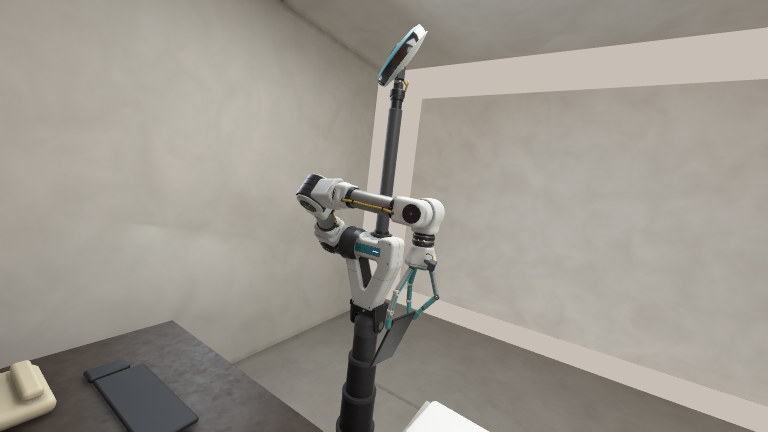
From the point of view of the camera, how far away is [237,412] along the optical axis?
1.089 m

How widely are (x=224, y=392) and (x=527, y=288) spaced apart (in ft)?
12.093

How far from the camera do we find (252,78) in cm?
229.8

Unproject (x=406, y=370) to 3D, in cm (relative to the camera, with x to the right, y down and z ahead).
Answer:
(20.4, 140.0, 272.5)

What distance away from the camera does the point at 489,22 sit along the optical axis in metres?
2.356

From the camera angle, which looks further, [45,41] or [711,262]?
[711,262]

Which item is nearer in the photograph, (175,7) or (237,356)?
(175,7)

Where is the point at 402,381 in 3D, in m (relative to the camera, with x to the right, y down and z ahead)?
(0.158, 1.412, 2.565)

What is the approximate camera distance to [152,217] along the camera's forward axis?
189.4 cm

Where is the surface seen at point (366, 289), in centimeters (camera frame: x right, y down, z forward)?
(-6.7, 28.2, 115.4)

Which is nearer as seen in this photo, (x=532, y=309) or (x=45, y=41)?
(x=45, y=41)

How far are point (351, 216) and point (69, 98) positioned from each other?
2.458 metres

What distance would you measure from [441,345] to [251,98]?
296.8 centimetres

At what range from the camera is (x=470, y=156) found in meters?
4.242

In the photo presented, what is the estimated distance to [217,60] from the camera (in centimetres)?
207.0

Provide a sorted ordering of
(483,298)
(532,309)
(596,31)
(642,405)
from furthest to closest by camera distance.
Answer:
(483,298), (532,309), (642,405), (596,31)

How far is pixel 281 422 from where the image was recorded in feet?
3.504

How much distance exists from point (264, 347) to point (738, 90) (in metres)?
5.082

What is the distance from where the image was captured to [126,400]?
3.487 feet

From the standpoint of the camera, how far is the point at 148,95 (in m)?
1.782

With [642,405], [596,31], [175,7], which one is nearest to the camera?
[175,7]

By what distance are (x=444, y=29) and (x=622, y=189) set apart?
261.9 centimetres

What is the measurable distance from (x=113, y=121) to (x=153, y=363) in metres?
1.321
